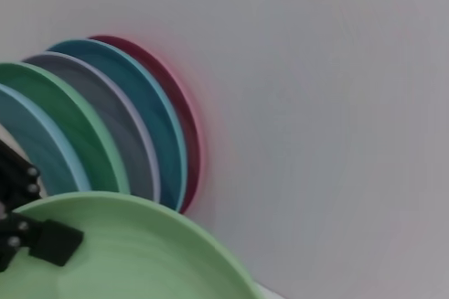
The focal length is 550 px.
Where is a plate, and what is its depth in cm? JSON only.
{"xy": [118, 113], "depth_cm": 40.8}
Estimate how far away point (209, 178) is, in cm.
48.6
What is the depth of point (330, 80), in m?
0.39
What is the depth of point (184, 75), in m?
0.46
